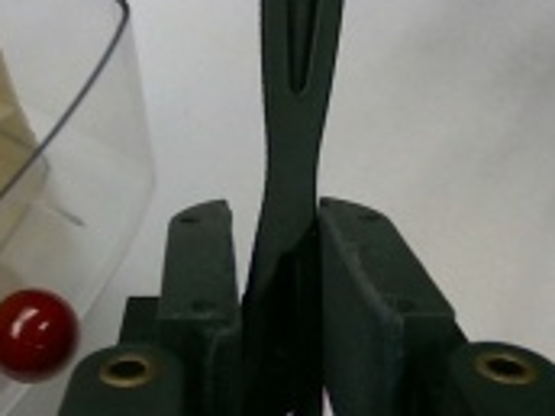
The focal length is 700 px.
Input: Let me know the depth of the dark slotted handle at <298, 114>.
Output: 9.4cm
Input: Is the gap between the camera and the point at <553, 230> smaller than 50cm? Return a boolean.
Output: true
Input: How far away does the point at <553, 336> sit from the point where this was shot?
Output: 28.2cm
Input: Compute the norm of the vector from the point at <230, 388> to the dark slotted handle at <298, 114>.
Output: 3.7cm
Input: When you look at this picture and think about how far things are from the camera, which would you say is nearer, the point at <230, 388> or the point at <488, 120>?
Output: the point at <230, 388>
Input: Distance of the point at <463, 227> from the lens?
Output: 30.9cm
Input: Say how far the point at <179, 30> is from the point at <553, 230>.
Output: 20.9cm
Input: How far into the scene is the point at <56, 256>, counting from the camera?
Output: 13.8cm
